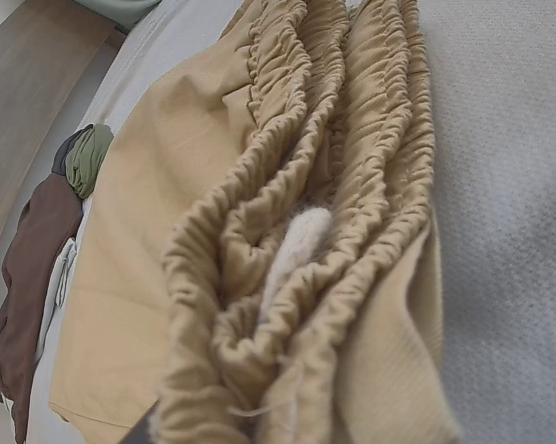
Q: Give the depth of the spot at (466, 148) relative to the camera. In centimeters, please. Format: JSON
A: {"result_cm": 7.2}
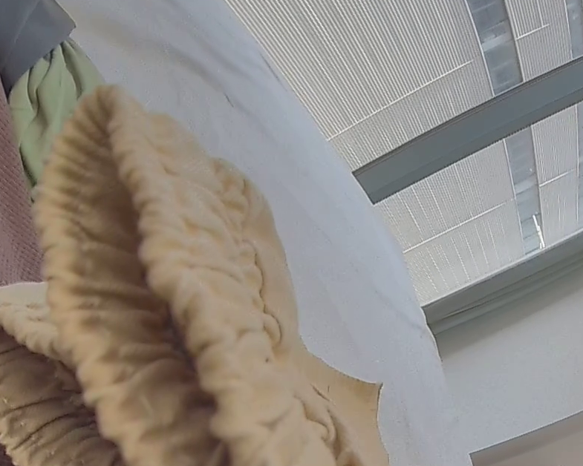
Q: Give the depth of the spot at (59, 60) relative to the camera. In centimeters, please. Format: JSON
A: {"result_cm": 19.1}
